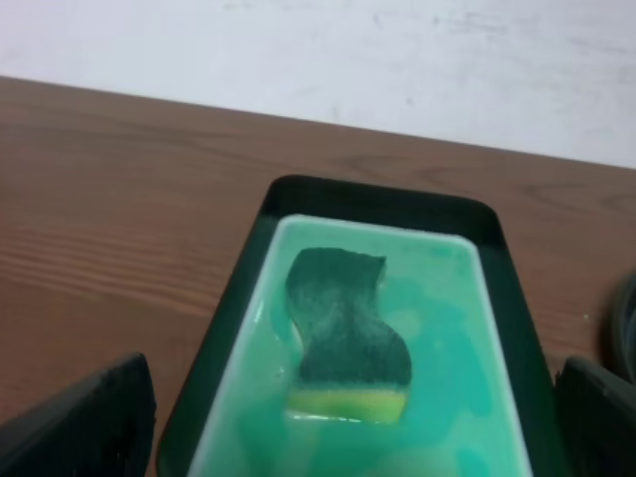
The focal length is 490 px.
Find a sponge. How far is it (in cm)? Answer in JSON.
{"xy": [353, 380], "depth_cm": 25.2}
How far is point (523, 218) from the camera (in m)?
0.474
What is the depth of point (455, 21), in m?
0.532
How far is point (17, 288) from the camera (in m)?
0.319
